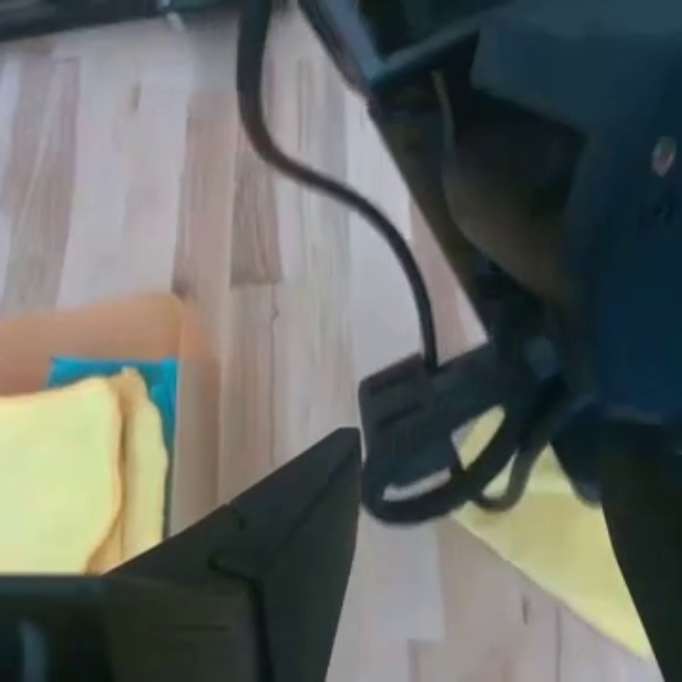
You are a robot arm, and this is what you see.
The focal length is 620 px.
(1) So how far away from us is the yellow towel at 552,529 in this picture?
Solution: about 349 millimeters
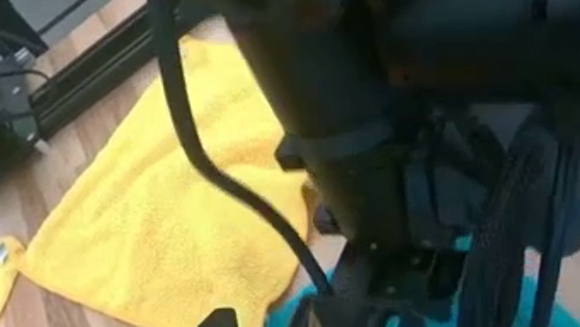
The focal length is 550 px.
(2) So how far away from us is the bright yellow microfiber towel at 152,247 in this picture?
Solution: about 453 millimeters
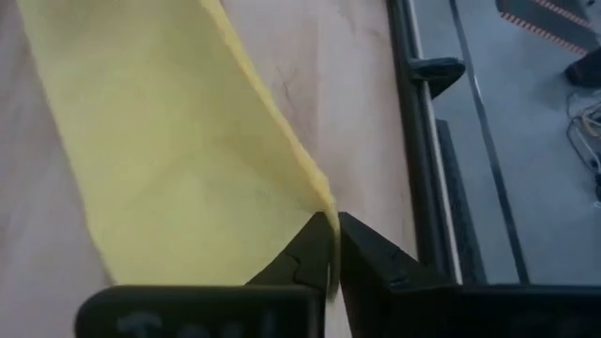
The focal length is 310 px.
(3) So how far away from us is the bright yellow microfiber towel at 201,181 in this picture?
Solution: about 199 millimeters
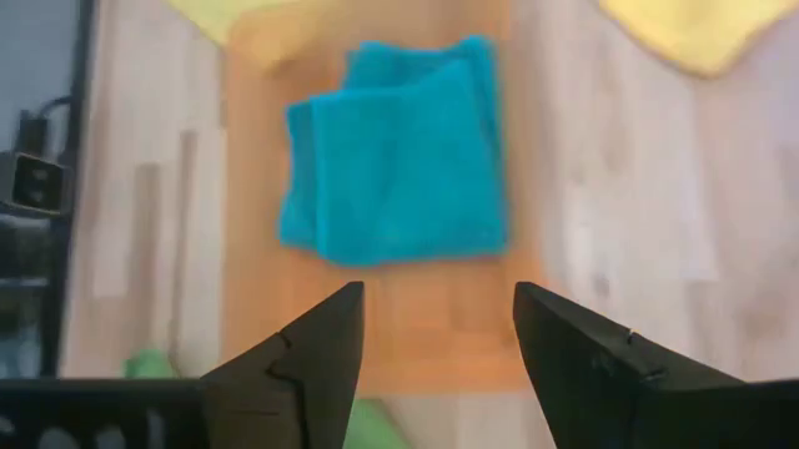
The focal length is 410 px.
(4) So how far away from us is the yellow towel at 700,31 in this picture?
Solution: about 278 millimeters
